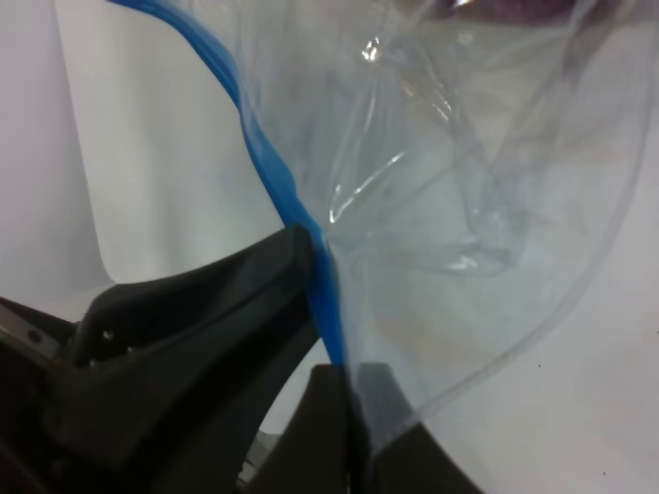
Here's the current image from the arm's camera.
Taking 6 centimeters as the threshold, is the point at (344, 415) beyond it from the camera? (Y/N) Y
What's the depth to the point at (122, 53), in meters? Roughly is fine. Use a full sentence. In camera coordinates, the point at (122, 53) has a depth of 0.55 meters.
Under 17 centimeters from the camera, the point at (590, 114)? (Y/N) N
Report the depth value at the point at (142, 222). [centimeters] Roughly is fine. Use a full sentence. The distance from the camera to the point at (142, 222) is 62 centimeters.
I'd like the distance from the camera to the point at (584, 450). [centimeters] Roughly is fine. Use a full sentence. The depth of the point at (584, 450) is 26 centimeters.
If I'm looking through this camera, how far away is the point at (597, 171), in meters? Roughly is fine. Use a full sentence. The range from the camera to the point at (597, 171) is 0.23 meters.
